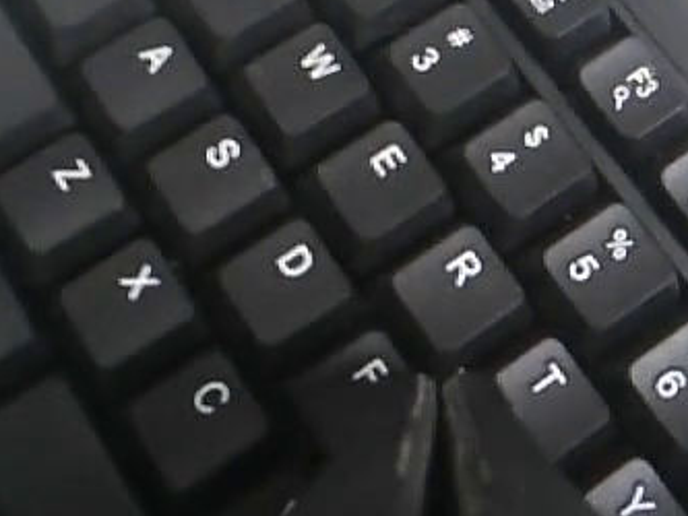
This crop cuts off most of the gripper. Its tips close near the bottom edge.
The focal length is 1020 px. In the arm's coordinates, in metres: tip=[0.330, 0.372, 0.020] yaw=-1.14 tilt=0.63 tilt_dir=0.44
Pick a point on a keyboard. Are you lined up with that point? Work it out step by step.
Keyboard: pixel (282, 112)
Spot straight below the gripper: (434, 501)
Offset right in the image ≈ -0.023 m
Offset up in the image ≈ 0.053 m
Image right, in the arm's axes = (cos(yaw), sin(yaw)) = (cos(-1.14), sin(-1.14)) = (0.418, -0.909)
Image up, in the arm's axes = (-sin(yaw), cos(yaw)) = (0.909, 0.418)
Move = offset right * image right + offset up * image up = -0.023 * (0.418, -0.909) + 0.053 * (0.909, 0.418) = (0.039, 0.043) m
Goal = tip + move = (0.330, 0.372) + (0.039, 0.043) = (0.369, 0.415) m
Length of the move = sqrt(0.039^2 + 0.043^2) = 0.058 m
Lined up (within 0.02 m)? 0.058 >= 0.02, so no
